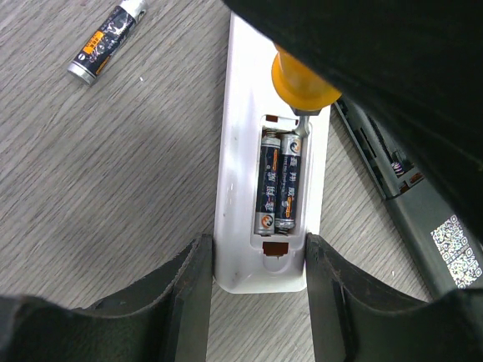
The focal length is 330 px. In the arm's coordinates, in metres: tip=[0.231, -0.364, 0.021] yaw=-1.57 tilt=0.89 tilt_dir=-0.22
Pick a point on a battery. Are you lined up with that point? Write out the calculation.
Battery: pixel (89, 62)
Spot straight below the gripper: (260, 242)
Offset right in the picture ~ -0.071 m
Offset up in the picture ~ 0.074 m
Picture right, in the arm's axes = (cos(yaw), sin(yaw)) = (cos(-1.57), sin(-1.57)) = (0.001, -1.000)
Picture up, in the arm's axes = (-sin(yaw), cos(yaw)) = (1.000, 0.001)
Move = offset right * picture right + offset up * picture up = -0.071 * (0.001, -1.000) + 0.074 * (1.000, 0.001) = (0.074, 0.071) m
New position = tip + move = (0.231, -0.364) + (0.074, 0.071) = (0.305, -0.293) m
Length of the move = sqrt(0.074**2 + 0.071**2) = 0.103 m
Lined up (within 0.02 m)? 0.103 >= 0.02, so no
